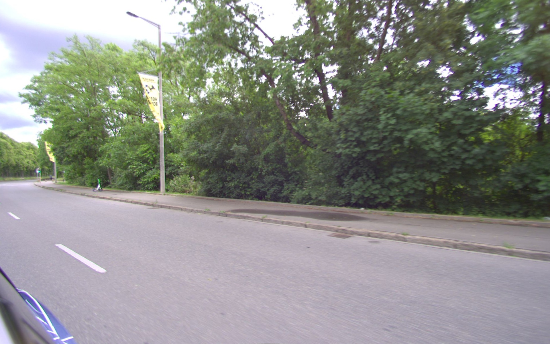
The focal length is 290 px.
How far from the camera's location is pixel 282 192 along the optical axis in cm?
1322

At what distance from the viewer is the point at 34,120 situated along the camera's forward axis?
33123 mm

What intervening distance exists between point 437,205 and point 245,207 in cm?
714

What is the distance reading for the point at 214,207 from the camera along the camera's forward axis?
1164 cm

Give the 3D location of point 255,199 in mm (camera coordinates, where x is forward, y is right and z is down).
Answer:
(14005, -767, 1359)

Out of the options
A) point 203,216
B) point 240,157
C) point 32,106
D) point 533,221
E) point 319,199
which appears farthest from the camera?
point 32,106

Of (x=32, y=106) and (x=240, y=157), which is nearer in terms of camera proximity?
(x=240, y=157)

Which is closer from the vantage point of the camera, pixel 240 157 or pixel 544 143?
pixel 544 143

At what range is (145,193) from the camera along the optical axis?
20310 millimetres

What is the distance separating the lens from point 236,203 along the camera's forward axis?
41.4 feet

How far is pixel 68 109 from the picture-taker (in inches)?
1192

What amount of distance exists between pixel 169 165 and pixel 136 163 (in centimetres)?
236

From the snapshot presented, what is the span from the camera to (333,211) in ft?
31.6

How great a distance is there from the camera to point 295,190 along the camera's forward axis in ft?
42.4

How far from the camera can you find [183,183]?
2024 centimetres

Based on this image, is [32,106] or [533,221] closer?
[533,221]

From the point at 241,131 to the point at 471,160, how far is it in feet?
28.3

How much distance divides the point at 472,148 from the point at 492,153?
461 millimetres

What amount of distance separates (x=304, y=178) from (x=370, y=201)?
12.2 feet

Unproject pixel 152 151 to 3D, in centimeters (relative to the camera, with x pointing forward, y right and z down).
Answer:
(2268, -935, -154)

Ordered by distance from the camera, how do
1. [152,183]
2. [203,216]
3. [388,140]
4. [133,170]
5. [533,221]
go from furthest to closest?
1. [133,170]
2. [152,183]
3. [203,216]
4. [388,140]
5. [533,221]

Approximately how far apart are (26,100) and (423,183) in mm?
42126

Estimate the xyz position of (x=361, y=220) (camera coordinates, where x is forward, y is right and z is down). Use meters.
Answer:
(9.84, 3.14, 1.65)
